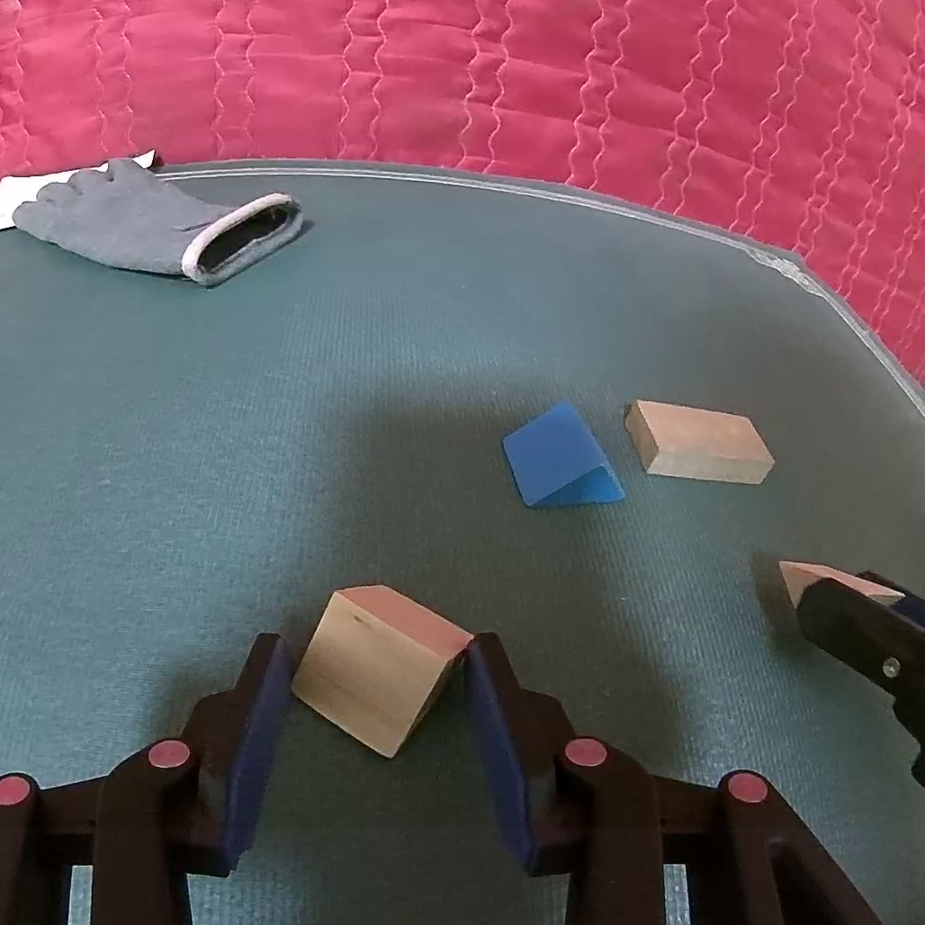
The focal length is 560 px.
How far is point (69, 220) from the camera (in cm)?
25.7
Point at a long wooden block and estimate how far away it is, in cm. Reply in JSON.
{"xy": [681, 441], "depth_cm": 18.1}
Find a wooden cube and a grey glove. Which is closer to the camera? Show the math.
Wooden cube: at (381, 656), depth ≈ 11.5 cm
Grey glove: at (121, 217), depth ≈ 25.6 cm
Compare the depths: 11.5 < 25.6
Closer: wooden cube
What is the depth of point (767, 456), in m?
0.18
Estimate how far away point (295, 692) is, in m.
0.12
